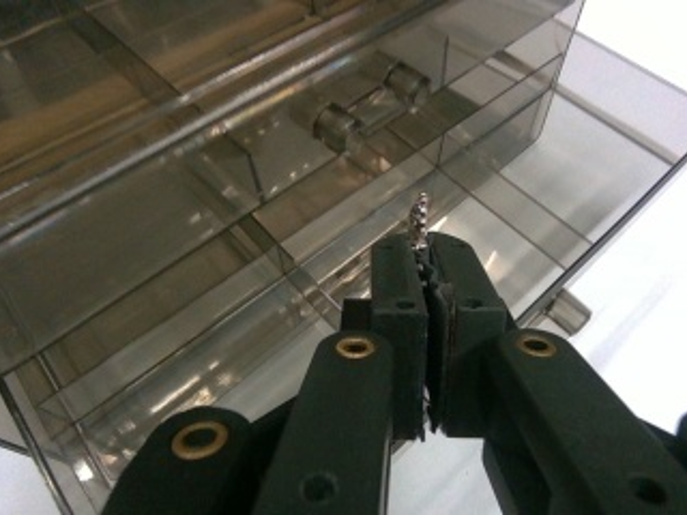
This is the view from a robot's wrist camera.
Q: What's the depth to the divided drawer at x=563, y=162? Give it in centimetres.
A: It's about 22.5 cm away.
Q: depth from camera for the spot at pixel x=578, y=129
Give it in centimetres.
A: About 23.6 cm.
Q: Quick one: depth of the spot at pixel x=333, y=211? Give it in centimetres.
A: Maybe 15.0 cm.
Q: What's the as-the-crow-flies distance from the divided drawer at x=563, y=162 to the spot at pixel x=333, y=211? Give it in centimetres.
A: Around 13.9 cm, point to point.
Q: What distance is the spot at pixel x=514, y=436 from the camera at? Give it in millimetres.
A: I'd estimate 67 mm.
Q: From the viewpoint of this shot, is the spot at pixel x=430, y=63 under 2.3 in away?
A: Nope
